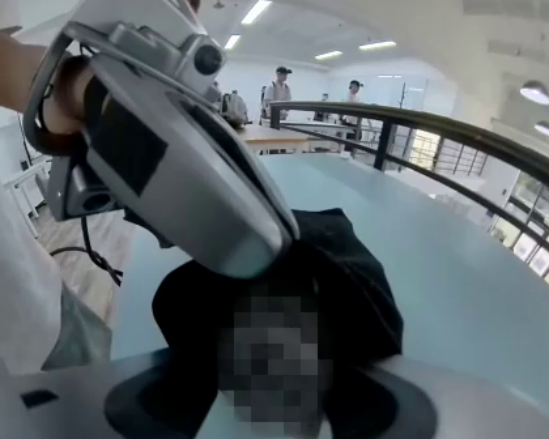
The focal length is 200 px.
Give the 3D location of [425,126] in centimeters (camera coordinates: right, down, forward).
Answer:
(63.6, -41.4, 69.6)

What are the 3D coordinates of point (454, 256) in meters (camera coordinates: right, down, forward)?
(0.379, 0.067, 0.326)

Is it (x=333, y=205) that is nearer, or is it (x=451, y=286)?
(x=451, y=286)

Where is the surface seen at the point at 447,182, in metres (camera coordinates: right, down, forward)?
(0.745, -0.181, 0.698)

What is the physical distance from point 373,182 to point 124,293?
73.0 cm

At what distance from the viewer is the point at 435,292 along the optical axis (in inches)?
9.82

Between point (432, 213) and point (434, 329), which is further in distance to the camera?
point (432, 213)

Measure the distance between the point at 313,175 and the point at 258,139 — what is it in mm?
845

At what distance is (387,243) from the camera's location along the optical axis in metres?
0.353

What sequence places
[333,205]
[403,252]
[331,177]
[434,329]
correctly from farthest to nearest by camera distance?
[331,177], [333,205], [403,252], [434,329]

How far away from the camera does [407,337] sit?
18.8 cm

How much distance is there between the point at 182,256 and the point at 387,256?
350mm

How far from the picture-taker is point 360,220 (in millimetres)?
421

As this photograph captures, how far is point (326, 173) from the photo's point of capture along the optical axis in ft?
2.256

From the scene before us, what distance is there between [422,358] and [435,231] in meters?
0.354

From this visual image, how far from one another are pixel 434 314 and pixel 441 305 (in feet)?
0.090

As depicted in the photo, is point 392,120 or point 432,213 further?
point 392,120

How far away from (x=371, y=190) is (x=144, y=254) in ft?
2.013

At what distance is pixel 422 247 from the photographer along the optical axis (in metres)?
0.348

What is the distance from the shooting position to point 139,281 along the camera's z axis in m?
0.242

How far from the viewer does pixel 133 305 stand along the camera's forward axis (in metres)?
0.208

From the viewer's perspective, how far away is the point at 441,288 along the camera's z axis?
25.6cm

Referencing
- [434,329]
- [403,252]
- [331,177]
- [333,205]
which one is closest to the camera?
[434,329]
